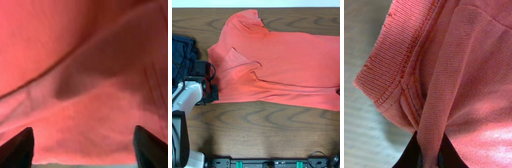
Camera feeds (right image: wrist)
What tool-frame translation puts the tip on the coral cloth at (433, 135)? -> right: 0.3 centimetres; up: 1.5 centimetres; back: 1.3 centimetres
